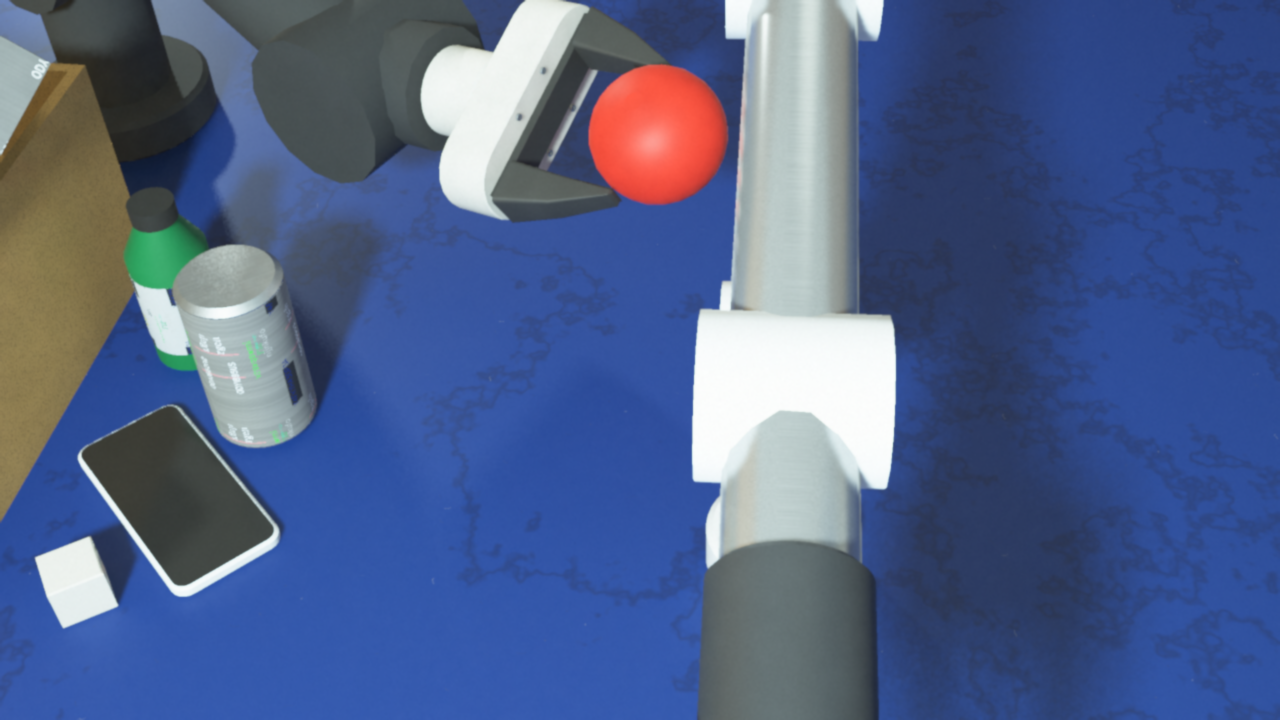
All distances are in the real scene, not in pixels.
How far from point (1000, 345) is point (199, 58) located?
0.685 meters

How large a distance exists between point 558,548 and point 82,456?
316 millimetres

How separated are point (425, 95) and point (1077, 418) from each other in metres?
0.467

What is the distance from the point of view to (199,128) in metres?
1.218

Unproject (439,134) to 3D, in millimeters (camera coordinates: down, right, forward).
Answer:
(-149, -132, 994)

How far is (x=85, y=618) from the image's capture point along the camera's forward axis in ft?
2.885

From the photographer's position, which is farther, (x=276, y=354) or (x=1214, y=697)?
(x=276, y=354)

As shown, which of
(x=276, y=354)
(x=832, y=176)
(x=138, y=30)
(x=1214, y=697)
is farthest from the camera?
(x=138, y=30)

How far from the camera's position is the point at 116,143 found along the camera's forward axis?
1.179m

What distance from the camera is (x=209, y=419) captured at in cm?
99.3

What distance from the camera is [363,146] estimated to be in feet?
3.219

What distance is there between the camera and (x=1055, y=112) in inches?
47.47

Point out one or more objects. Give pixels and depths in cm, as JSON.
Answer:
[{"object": "can", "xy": [246, 344], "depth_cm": 90.6}, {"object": "bottle", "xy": [158, 268], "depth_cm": 96.3}]

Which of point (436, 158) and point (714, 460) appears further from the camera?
point (436, 158)

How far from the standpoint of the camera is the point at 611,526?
3.013 ft

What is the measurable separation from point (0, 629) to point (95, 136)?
0.335 metres

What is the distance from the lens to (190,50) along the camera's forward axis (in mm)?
1244

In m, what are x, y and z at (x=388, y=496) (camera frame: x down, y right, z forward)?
(0.085, -0.157, 0.941)
